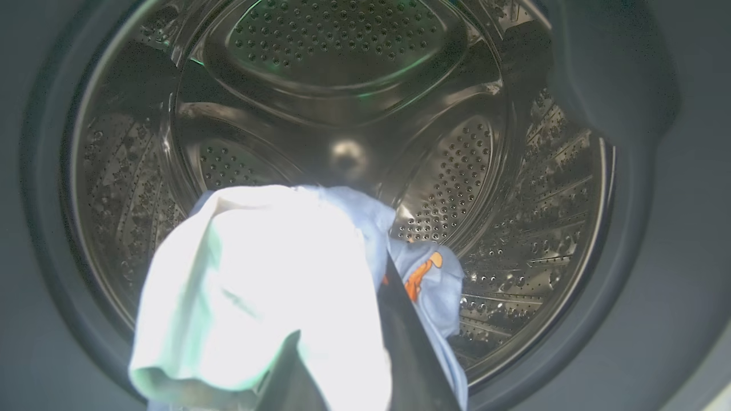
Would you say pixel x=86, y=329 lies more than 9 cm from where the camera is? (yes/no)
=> yes
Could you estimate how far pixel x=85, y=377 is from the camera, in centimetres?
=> 14.9 cm
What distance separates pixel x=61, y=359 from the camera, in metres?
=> 0.140 m
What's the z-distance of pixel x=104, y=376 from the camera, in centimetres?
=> 15.7 cm
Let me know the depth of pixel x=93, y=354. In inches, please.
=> 6.2 in
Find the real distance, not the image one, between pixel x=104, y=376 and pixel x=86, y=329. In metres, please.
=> 0.030 m
